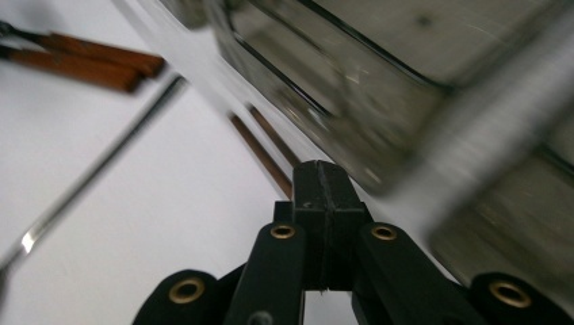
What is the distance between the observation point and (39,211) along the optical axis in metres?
0.150

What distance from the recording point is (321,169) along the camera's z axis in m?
0.093

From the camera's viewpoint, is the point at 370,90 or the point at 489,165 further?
the point at 489,165

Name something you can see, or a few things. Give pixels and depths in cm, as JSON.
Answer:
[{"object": "half-hidden chopsticks", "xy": [261, 152], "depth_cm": 15.9}]

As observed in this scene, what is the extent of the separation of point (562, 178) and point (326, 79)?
0.254 feet

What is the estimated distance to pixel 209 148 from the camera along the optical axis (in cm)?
16.3

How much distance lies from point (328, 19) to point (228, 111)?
0.095 m

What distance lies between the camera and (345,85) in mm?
108

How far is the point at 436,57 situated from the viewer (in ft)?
0.618

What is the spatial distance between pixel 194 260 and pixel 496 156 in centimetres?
15.6

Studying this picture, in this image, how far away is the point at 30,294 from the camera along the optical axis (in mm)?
130

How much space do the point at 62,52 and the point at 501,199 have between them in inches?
10.32

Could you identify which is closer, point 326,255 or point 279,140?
point 326,255

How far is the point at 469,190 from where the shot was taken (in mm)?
141

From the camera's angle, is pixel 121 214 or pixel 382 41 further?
pixel 382 41

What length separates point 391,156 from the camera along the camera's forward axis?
115 mm

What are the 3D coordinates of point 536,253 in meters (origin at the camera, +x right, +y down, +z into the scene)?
(0.069, 0.025, 0.080)

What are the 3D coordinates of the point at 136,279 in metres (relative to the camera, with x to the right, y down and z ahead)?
(-0.067, 0.052, 0.130)
